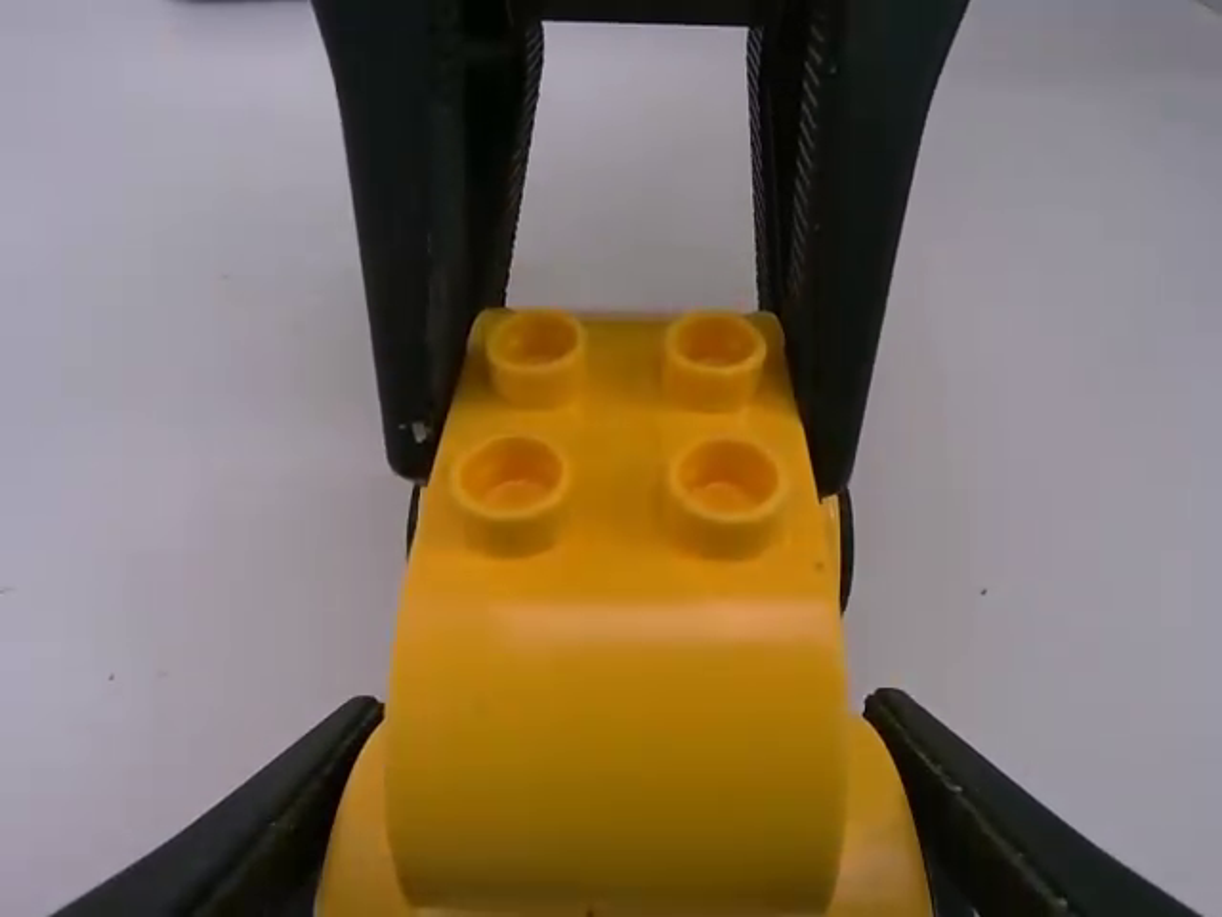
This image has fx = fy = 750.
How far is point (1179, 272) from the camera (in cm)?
18.7
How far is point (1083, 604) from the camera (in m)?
0.123
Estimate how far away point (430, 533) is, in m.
0.062
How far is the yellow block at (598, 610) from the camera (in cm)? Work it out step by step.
True size: about 3.5 cm
Endpoints: (401, 608), (836, 614)
Apparent size = sqrt((836 - 401)^2 + (614 - 608)^2) = 435 px
Depth = focal length * true size / apparent size = 750 * 3.5 / 435 = 6.0 cm
